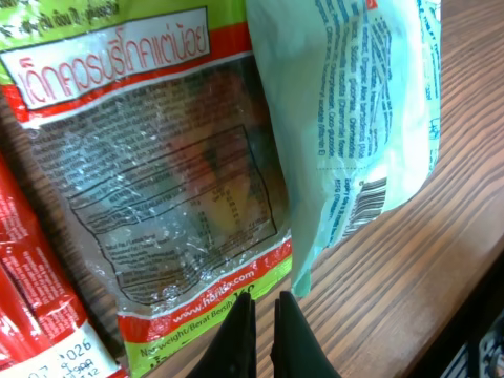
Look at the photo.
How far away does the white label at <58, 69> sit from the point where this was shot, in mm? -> Approx. 75 millimetres
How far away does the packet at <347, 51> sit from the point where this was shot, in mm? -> Approx. 80 millimetres
